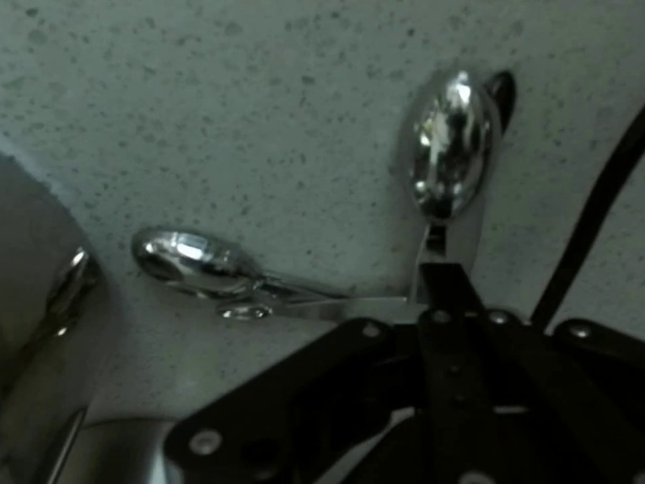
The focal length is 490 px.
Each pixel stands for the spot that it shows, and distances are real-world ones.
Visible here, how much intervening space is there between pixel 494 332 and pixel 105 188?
0.135 metres

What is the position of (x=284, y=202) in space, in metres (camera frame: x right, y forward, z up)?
(-0.013, 0.176, 0.014)

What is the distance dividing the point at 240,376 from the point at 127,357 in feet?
0.172

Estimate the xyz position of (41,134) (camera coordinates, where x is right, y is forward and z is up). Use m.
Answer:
(-0.088, 0.160, 0.034)

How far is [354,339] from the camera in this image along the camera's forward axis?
11.4cm

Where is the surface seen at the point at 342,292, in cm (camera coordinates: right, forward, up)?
(0.8, 20.5, -2.1)

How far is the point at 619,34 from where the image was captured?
0.449ft

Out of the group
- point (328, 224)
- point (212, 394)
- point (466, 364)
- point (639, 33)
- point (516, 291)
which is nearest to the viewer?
point (466, 364)

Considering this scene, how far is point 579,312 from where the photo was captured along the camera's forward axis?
212mm

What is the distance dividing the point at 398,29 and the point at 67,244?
0.421ft

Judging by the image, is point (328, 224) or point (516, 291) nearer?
point (328, 224)

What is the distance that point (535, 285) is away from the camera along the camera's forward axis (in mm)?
202

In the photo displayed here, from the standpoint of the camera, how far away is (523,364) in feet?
0.319

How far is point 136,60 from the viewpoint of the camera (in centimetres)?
14.5

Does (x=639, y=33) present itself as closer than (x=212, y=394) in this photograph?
Yes

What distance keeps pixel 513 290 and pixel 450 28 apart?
0.372 ft

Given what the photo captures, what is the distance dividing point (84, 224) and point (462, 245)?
13.9 centimetres

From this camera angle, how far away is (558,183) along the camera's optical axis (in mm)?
169

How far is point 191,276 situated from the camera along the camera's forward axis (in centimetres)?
19.1

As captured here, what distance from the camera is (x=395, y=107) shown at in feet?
0.499

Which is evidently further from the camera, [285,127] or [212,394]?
[212,394]

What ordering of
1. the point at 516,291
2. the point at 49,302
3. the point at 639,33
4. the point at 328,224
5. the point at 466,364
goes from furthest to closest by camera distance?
1. the point at 516,291
2. the point at 328,224
3. the point at 49,302
4. the point at 639,33
5. the point at 466,364

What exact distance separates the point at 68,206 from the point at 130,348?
7.9 centimetres
